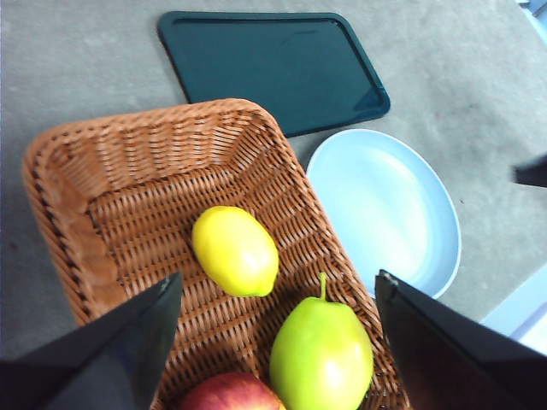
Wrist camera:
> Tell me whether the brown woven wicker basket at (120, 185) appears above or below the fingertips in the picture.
above
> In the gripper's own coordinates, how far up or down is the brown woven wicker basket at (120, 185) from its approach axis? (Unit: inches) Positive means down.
1.0
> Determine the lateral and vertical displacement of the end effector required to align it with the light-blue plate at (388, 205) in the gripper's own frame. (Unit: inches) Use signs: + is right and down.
(5.0, 3.4)
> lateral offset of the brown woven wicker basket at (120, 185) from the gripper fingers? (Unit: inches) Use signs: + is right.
-5.1
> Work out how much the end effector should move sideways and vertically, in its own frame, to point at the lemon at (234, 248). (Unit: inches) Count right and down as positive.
(-1.3, 2.2)
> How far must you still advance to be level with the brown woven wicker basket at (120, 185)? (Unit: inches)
7.4
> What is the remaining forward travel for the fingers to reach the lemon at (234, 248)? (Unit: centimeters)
13.8
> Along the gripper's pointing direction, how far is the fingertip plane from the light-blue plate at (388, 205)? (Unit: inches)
12.1
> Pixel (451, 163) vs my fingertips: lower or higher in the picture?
higher
